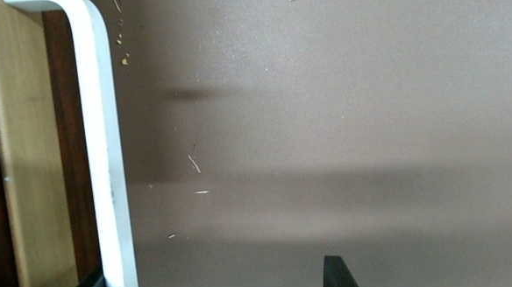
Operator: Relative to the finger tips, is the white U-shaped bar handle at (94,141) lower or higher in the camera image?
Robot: higher
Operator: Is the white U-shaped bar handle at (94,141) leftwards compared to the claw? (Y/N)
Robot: Y
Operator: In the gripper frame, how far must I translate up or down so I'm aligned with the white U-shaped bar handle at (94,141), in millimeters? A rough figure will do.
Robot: up by 63 mm
